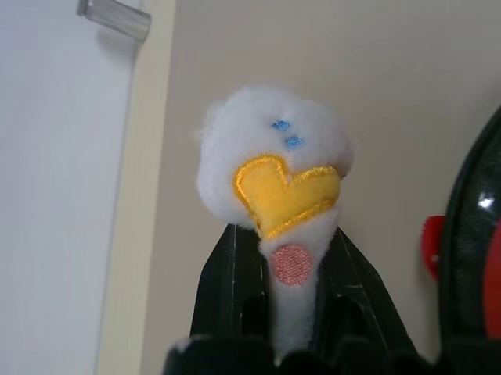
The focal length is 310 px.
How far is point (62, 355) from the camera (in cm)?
47.7
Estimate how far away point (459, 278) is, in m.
0.11
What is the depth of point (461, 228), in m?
0.11
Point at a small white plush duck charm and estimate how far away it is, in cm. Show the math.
Location: (277, 154)
Edge pixels: (206, 205), (333, 234)
Size in pixels = sqrt((333 - 206)^2 + (234 - 205)^2) = 130 px
Real size ≈ 2.9 cm
Distance = focal length * real size / size in pixels = 310 * 2.9 / 130 = 6.9 cm
